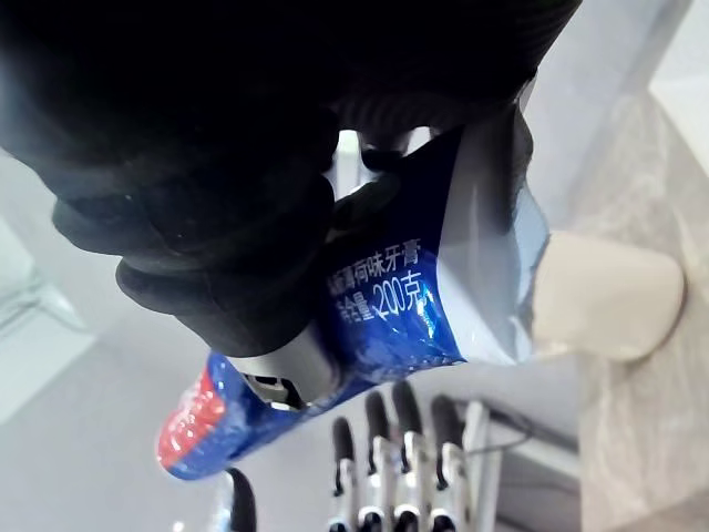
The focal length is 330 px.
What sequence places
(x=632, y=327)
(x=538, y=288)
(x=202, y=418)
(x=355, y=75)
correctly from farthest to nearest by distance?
(x=538, y=288) → (x=632, y=327) → (x=202, y=418) → (x=355, y=75)

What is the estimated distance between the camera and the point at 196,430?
132 millimetres

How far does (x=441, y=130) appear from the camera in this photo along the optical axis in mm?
79

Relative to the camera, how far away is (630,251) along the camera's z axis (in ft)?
0.699

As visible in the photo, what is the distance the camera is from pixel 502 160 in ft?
0.247

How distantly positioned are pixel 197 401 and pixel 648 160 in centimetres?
35.9

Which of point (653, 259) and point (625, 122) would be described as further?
point (625, 122)

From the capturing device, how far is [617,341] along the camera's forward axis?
0.192m

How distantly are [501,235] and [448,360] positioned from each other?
1.44 inches

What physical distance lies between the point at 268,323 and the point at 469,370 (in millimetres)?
852

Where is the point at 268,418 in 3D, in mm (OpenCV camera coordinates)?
(-26, 47, 114)

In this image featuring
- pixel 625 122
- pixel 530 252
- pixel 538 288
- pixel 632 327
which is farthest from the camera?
pixel 625 122

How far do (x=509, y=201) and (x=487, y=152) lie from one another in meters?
0.012

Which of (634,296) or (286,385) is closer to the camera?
(286,385)

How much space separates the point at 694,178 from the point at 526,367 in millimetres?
612

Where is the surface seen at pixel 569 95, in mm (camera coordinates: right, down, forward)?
(283, -235, 421)

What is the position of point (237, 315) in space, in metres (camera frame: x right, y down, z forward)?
(-0.024, 0.008, 0.074)

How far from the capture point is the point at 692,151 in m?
0.239

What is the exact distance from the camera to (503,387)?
2.689ft

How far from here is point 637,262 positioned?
201 mm

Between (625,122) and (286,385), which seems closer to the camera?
(286,385)

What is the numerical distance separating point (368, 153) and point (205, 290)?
0.226 ft

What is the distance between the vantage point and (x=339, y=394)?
0.345ft
